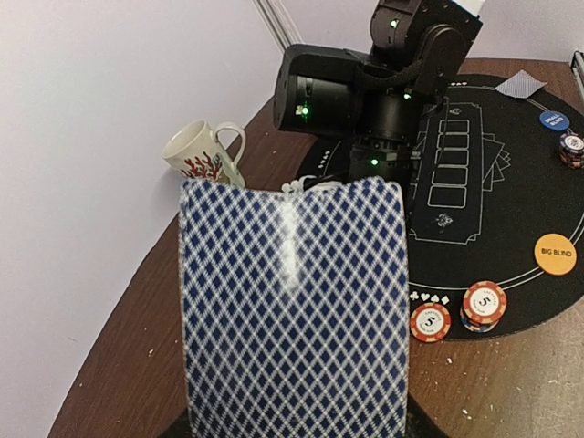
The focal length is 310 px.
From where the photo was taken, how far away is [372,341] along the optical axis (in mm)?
65

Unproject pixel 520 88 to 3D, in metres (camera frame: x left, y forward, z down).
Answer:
(-0.367, 0.386, -0.232)

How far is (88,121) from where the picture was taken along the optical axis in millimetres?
430

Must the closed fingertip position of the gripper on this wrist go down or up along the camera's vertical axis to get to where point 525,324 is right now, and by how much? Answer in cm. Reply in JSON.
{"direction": "down", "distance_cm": 3.6}

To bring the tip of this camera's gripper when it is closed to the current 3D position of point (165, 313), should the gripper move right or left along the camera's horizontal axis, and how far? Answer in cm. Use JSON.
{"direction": "left", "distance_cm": 21.2}

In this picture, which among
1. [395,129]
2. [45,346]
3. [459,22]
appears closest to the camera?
[459,22]

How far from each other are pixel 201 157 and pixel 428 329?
1.280ft

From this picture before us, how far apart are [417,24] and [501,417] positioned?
309 mm

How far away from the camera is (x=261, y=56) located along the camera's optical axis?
0.713 m

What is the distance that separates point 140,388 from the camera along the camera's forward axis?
1.192 ft

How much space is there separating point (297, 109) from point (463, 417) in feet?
0.926

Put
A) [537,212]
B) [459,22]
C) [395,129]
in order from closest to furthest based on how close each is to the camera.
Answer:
[459,22], [395,129], [537,212]

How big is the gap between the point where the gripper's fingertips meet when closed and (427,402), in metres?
0.199

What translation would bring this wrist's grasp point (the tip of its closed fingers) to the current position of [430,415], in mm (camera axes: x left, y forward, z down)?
(-111, 122, 110)

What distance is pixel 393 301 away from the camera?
0.068 metres

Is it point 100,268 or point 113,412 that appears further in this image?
point 100,268

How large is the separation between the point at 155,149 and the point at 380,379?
603 mm

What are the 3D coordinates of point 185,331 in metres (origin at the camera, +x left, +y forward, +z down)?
(0.026, 0.064, 0.023)

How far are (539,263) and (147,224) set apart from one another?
2.060ft

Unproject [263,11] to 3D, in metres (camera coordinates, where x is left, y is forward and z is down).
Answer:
(0.101, 0.681, -0.582)

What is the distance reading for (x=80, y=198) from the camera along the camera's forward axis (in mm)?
444

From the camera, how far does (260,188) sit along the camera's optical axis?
1.693 feet

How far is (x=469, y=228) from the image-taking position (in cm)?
30.4

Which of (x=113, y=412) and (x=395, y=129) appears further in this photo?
(x=113, y=412)

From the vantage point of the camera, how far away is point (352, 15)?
24.13 inches

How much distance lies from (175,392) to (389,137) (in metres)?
0.383
